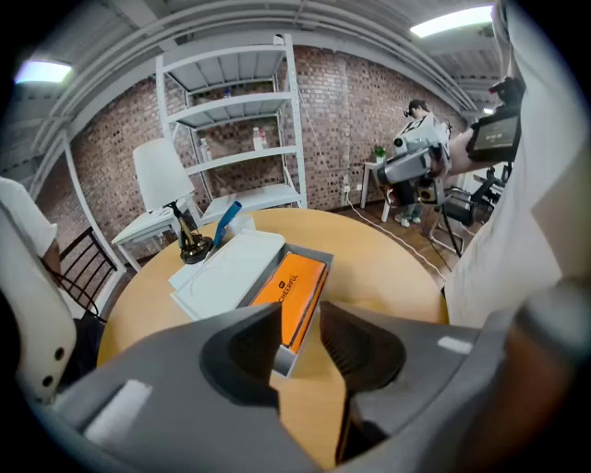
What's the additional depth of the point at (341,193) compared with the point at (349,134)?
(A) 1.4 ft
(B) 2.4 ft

A

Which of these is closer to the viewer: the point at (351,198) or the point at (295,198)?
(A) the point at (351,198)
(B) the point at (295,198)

B

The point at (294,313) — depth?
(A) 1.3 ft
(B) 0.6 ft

B

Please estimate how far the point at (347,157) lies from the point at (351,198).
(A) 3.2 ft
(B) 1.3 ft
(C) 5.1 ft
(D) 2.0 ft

D

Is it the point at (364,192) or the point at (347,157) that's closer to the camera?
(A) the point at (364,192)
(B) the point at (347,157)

B

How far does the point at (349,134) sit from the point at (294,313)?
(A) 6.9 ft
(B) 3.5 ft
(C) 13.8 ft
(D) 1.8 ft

A

